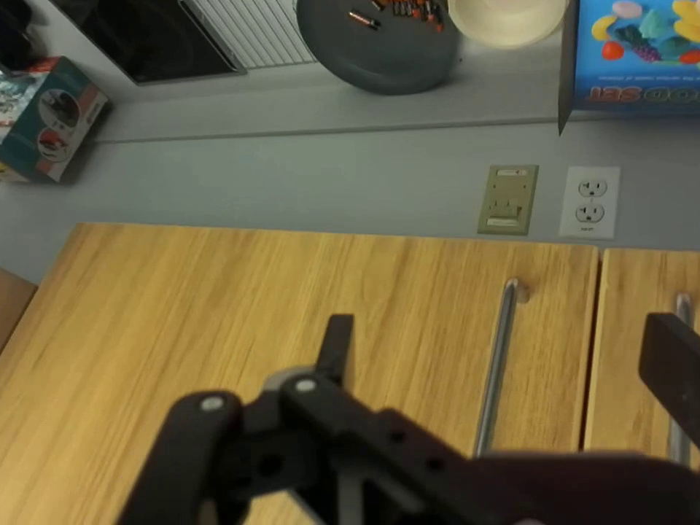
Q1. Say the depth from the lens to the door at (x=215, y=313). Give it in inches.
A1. 15.2 inches, roughly.

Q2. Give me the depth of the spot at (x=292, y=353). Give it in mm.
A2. Somewhere near 342 millimeters.

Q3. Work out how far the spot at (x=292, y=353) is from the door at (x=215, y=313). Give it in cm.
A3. I'd say 7.5 centimeters.

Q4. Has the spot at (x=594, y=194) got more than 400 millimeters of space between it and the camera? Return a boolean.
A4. true

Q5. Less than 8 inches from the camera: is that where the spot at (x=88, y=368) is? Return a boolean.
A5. false

